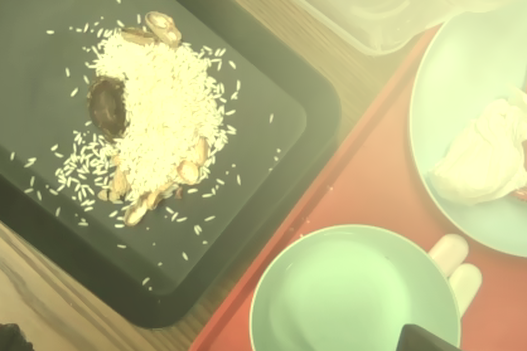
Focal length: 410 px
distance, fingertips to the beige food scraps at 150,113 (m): 0.195
